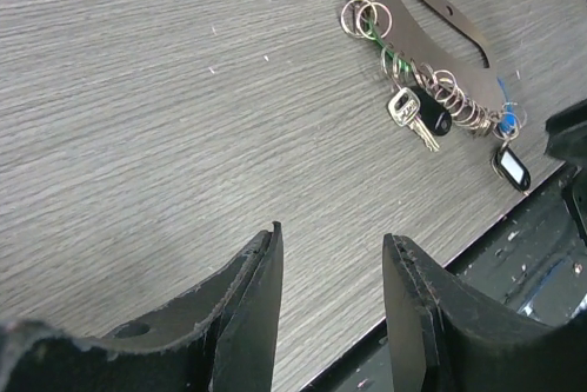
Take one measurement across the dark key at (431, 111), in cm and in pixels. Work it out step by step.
True size ≈ 4.1 cm
Edges: (414, 87), (447, 132)
Size in pixels = √((447 - 414)² + (132 - 87)²) = 56 px
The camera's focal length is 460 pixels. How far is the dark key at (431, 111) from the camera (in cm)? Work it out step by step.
Depth = focal length × true size / size in pixels = 460 × 4.1 / 56 = 33.7 cm
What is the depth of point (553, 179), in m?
0.43
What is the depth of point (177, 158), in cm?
22.6
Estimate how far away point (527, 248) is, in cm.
38.4
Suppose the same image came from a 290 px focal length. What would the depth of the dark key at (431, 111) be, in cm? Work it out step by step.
Depth = focal length × true size / size in pixels = 290 × 4.1 / 56 = 21.2 cm
